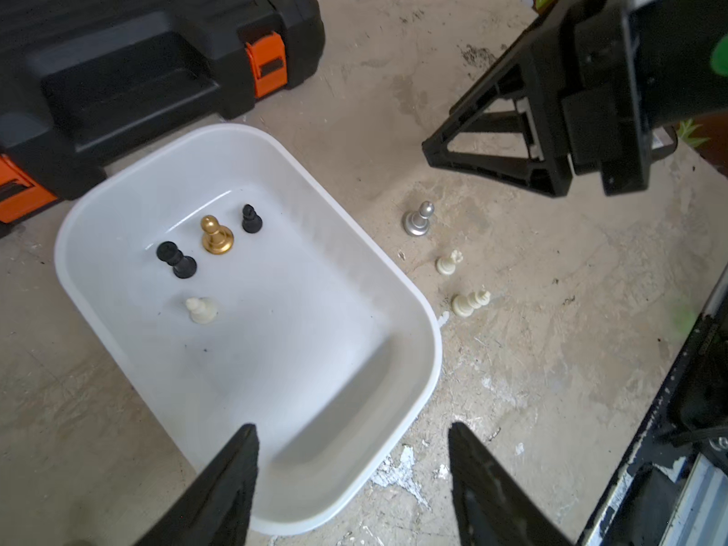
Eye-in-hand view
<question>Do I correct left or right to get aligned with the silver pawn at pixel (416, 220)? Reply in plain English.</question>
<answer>Relative to the end effector, the silver pawn at pixel (416, 220) falls on the right.</answer>
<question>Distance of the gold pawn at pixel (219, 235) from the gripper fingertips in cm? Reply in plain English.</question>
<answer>The distance separating the gold pawn at pixel (219, 235) from the fingertips is 21.2 centimeters.</answer>
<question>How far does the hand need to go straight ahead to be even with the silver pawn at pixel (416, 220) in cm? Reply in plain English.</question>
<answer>In the pointing direction, the distance still to close between the jaws and the silver pawn at pixel (416, 220) is 22.1 centimeters.</answer>
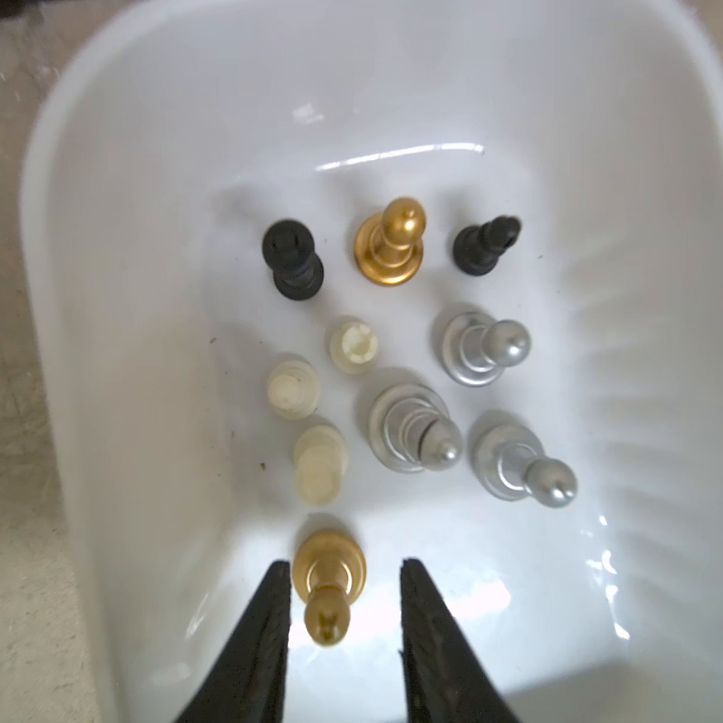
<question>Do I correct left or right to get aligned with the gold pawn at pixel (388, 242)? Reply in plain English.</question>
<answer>Relative to the end effector, the gold pawn at pixel (388, 242) falls on the right.</answer>
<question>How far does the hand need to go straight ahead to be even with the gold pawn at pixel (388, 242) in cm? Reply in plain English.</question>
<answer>In the pointing direction, the distance still to close between the jaws and the gold pawn at pixel (388, 242) is 6.4 centimeters.</answer>
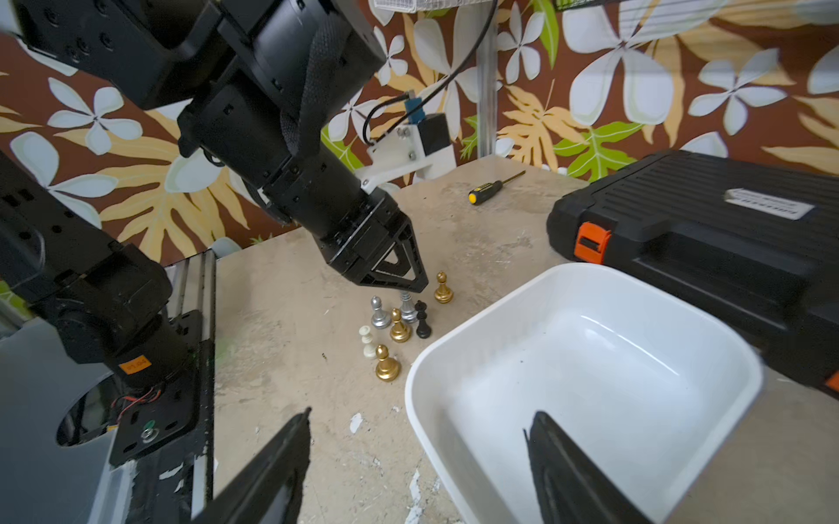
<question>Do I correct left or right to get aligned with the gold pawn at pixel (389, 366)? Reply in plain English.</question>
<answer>Relative to the end effector, the gold pawn at pixel (389, 366) falls on the left.</answer>
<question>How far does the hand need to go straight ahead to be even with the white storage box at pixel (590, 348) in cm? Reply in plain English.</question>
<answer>In the pointing direction, the distance still to close between the jaws and the white storage box is 17.3 centimeters.</answer>
